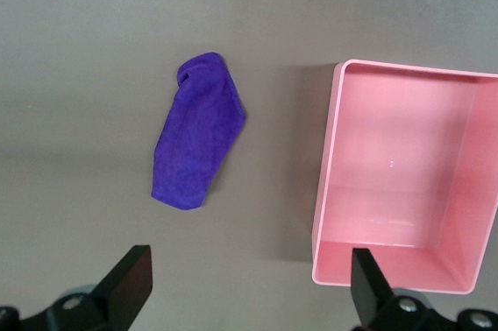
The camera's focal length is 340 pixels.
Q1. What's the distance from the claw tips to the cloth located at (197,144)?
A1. 368 millimeters.

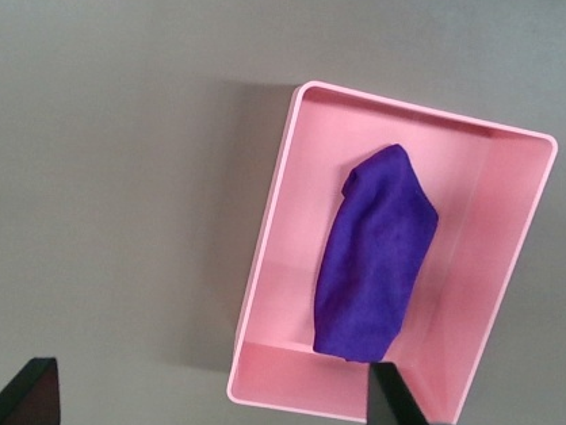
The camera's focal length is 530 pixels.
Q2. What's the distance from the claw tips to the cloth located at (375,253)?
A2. 423 millimeters.

